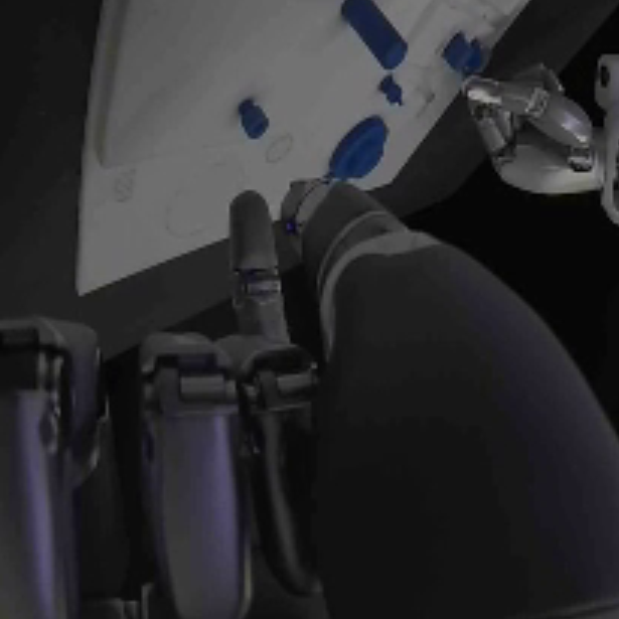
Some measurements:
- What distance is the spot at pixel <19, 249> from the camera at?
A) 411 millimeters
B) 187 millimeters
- B)
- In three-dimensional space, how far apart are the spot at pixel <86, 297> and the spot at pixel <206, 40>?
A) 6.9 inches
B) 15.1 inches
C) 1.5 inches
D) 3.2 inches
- A)
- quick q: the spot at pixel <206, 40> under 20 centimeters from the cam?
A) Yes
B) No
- A)
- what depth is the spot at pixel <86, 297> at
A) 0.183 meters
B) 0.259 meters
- B)
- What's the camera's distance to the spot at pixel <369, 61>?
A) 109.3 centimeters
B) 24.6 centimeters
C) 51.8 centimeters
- B)
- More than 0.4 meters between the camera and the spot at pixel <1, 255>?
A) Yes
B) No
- B)
